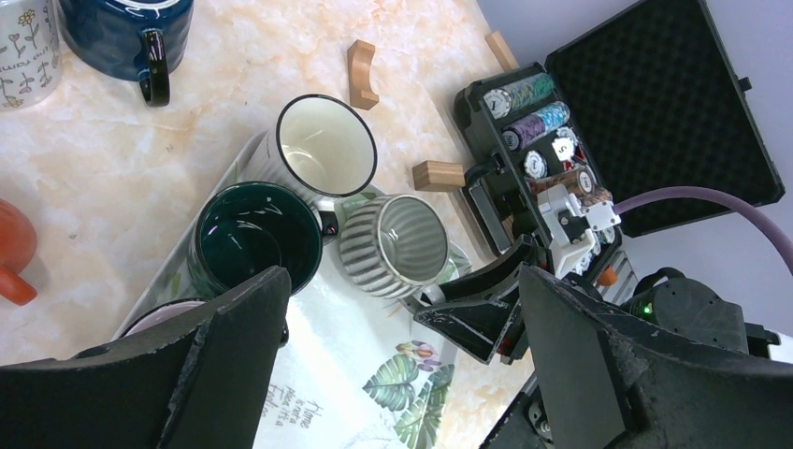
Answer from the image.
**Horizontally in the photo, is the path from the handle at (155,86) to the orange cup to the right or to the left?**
left

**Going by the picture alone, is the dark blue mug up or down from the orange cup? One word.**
up

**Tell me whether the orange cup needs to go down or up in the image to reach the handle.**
up

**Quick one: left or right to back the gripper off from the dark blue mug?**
right

